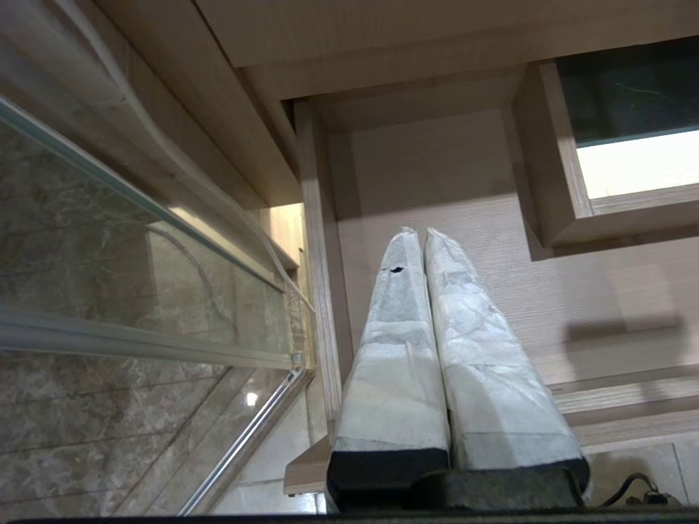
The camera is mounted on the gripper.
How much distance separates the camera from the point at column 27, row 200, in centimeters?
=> I'd estimate 28.9 cm.
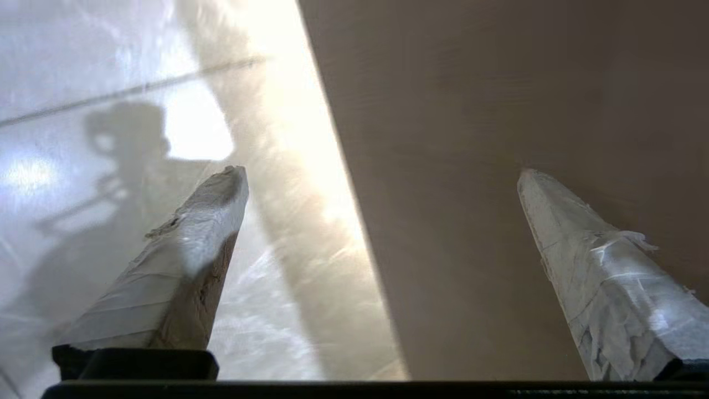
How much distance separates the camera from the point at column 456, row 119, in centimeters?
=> I'd estimate 16.5 cm.
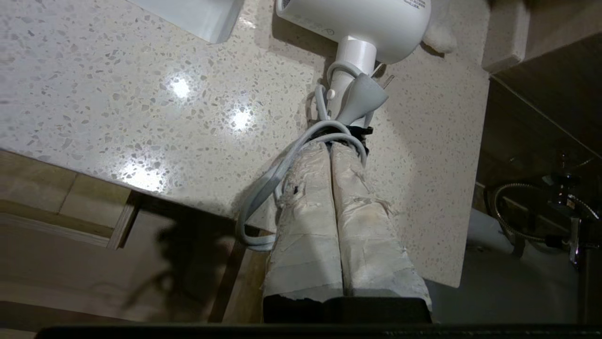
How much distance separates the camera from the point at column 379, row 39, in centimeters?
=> I'd estimate 25.3 cm.
